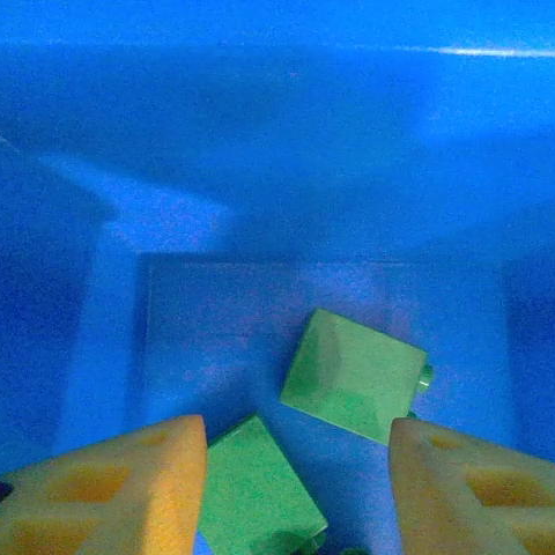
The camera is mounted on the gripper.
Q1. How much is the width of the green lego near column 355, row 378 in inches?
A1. Approximately 1.5 in.

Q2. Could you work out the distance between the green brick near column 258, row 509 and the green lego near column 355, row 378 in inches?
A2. approx 1.9 in

